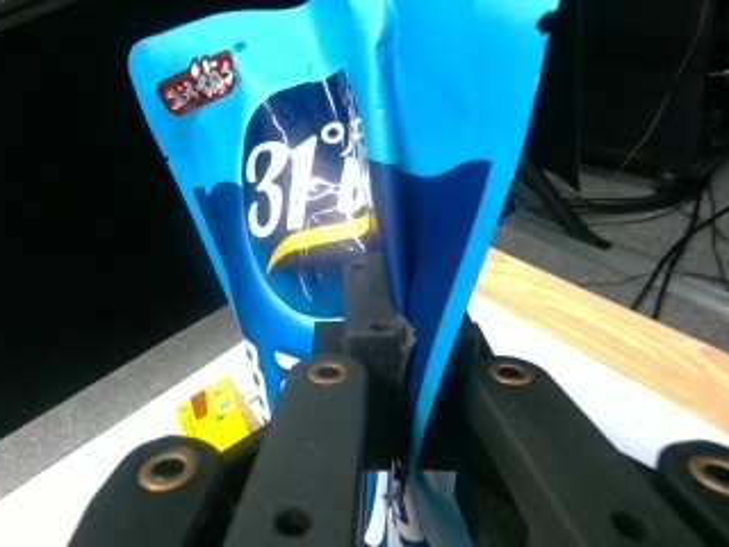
### i need the depth for the surface at <520, 425>
(Unit: centimetres)
The surface at <520, 425> is at a depth of 6.3cm.

### What's the depth to the surface at <108, 304>, in centimetres?
In camera coordinates, the surface at <108, 304> has a depth of 119.6cm.

### Tell me which of the surface at <78, 183> and the surface at <563, 520> sits nearer to the lens.
Between the surface at <78, 183> and the surface at <563, 520>, the one that comes first in depth is the surface at <563, 520>.

### From where this photo was taken, how far away is the surface at <156, 245>, in centimetres?
Seen from the camera, the surface at <156, 245> lies at a depth of 117.5cm.

### From this vantage point, how far off is the surface at <575, 279>, in centimetres?
From the lens, the surface at <575, 279> is about 136.4cm away.

### What is the distance between the surface at <156, 245> and the surface at <520, 425>, measured point to point, in centimetres?
The distance separating the surface at <156, 245> and the surface at <520, 425> is roughly 123.2cm.

### Compute the depth of the surface at <169, 254> in camera coordinates. (Unit: centimetres)
The depth of the surface at <169, 254> is 120.9cm.

### how far between the surface at <575, 279> and the surface at <78, 183>
(Unit: centimetres)
In the real scene, the surface at <575, 279> and the surface at <78, 183> are separated by 123.8cm, point to point.

